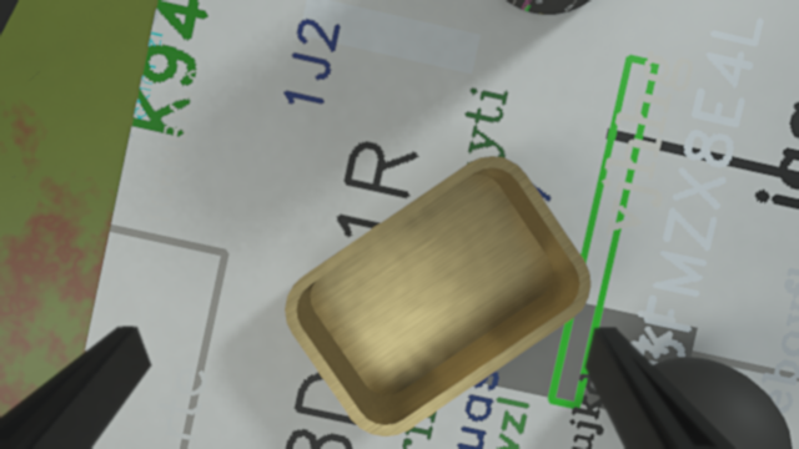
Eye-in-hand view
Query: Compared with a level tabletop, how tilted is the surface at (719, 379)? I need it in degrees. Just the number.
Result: 64
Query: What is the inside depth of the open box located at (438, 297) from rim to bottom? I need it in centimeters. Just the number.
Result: 2.8
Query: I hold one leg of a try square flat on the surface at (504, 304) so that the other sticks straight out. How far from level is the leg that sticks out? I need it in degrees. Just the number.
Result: 90
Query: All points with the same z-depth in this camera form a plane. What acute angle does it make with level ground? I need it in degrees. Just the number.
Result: 1
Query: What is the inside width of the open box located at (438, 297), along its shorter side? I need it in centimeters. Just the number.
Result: 6.6
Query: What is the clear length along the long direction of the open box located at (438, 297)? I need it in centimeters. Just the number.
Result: 10.4
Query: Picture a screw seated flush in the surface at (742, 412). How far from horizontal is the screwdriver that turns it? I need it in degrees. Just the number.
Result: 53
